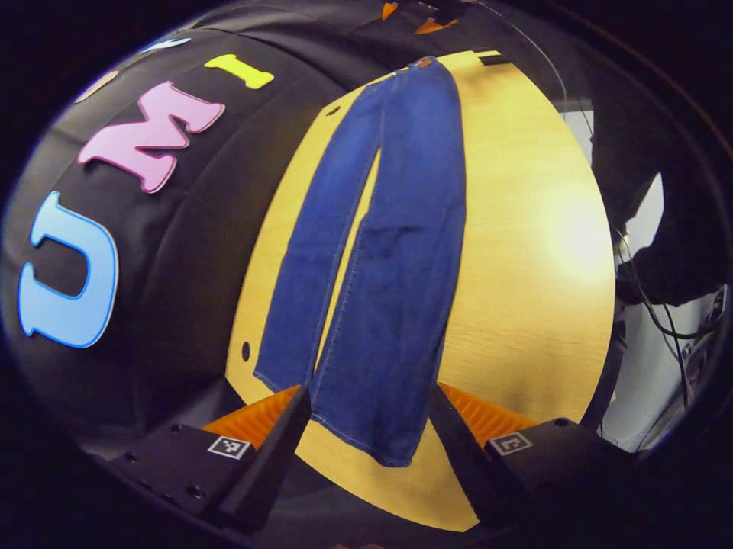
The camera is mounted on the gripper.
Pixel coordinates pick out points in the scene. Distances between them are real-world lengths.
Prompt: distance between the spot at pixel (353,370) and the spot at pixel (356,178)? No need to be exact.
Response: 0.33m.

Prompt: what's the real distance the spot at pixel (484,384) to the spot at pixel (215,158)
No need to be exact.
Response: 0.72m.

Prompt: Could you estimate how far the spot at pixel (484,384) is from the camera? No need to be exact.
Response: 0.17m.

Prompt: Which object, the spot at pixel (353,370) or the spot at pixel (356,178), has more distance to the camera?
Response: The spot at pixel (356,178).

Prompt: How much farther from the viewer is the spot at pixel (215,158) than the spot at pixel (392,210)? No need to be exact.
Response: 0.18m.

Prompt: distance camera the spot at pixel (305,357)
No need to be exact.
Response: 0.32m.

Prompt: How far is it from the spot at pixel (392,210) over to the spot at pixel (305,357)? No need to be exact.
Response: 0.26m.

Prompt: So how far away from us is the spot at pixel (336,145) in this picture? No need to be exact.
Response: 0.48m.

